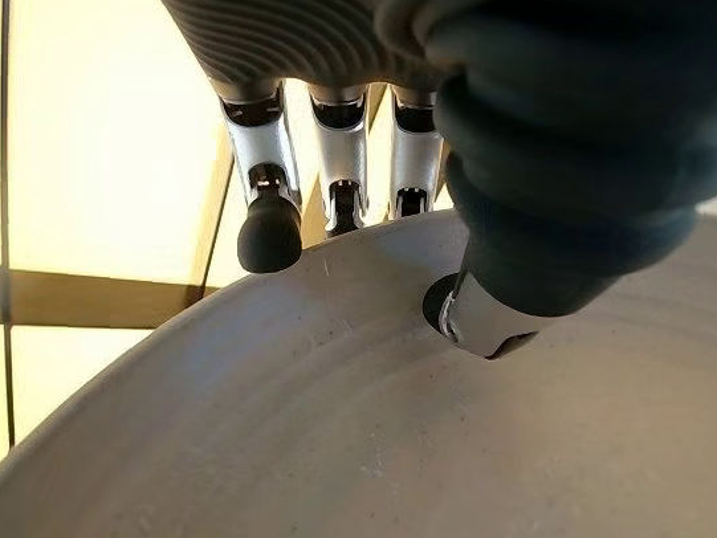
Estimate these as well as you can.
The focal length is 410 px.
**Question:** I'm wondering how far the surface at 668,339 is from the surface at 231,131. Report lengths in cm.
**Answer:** Roughly 15.2 centimetres in a straight line.

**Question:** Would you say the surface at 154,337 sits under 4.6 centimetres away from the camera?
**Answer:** Nope

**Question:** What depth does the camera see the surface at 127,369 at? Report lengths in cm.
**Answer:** About 8.8 centimetres.

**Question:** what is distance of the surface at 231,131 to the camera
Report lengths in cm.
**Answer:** Its depth is about 12.3 centimetres.

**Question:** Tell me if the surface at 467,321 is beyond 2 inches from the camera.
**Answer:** Yep

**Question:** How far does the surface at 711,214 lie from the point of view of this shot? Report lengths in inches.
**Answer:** 5.0 inches, roughly.

